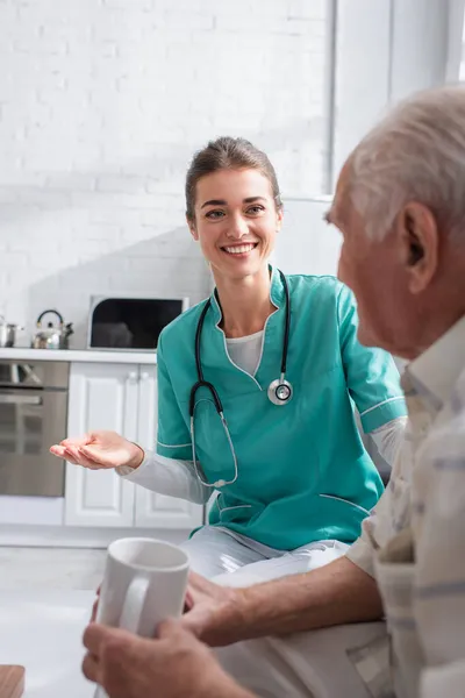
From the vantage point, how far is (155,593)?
2.33 feet

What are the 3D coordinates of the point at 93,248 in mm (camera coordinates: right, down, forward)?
(-773, -559, 4203)

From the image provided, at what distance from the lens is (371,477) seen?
1547mm

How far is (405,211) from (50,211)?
12.3 ft

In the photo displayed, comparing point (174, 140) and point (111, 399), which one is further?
point (174, 140)

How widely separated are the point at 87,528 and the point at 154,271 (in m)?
1.46

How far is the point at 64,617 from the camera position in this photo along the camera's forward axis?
237 cm

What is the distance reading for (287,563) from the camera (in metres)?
1.38

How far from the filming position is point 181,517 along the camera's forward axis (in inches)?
137

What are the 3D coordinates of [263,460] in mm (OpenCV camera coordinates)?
(62, 224, 1523)

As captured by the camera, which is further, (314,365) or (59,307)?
(59,307)

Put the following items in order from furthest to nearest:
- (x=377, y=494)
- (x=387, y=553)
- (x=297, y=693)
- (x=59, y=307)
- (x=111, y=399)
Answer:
(x=59, y=307), (x=111, y=399), (x=377, y=494), (x=297, y=693), (x=387, y=553)

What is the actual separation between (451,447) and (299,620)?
1.56 ft

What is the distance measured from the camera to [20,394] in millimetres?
3459

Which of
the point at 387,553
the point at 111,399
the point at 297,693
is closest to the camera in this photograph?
the point at 387,553

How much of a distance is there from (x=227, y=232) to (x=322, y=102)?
2.94 meters

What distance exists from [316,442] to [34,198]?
10.3ft

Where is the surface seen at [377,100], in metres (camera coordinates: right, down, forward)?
(0.82, -1.40, 4.26)

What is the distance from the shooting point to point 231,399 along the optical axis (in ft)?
5.17

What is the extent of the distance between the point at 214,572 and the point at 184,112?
3320 mm

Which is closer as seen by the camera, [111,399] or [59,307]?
[111,399]

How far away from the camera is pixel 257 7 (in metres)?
4.26

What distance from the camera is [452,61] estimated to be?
409 centimetres
